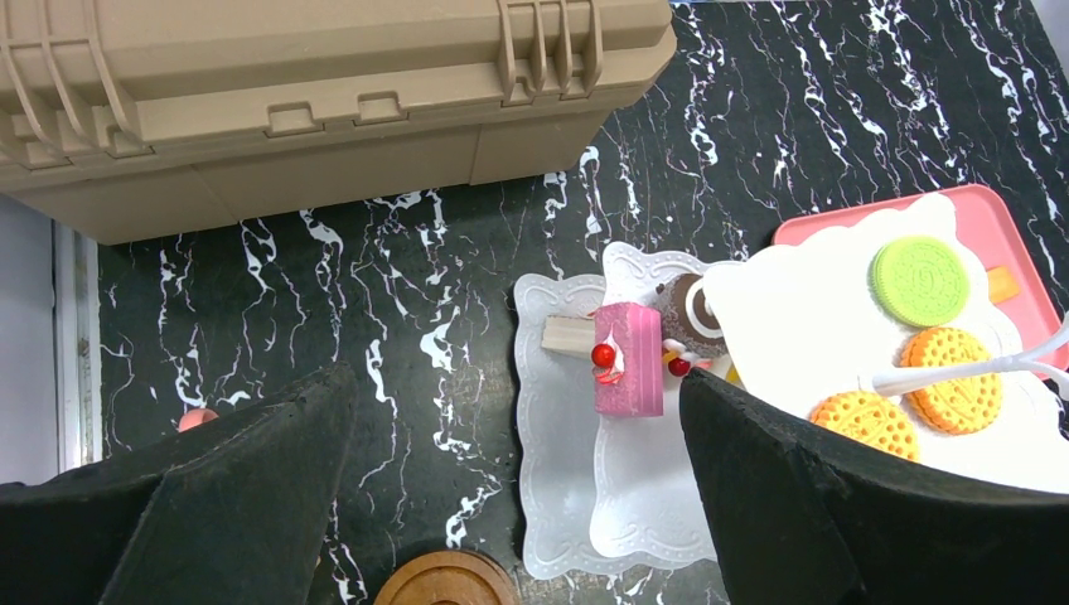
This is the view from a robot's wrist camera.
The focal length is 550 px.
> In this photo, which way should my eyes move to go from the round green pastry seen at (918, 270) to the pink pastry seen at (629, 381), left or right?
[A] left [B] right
A
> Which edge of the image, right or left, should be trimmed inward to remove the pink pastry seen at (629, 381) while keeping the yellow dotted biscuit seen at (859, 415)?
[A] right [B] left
B
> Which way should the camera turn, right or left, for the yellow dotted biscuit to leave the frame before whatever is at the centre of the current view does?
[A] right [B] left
B
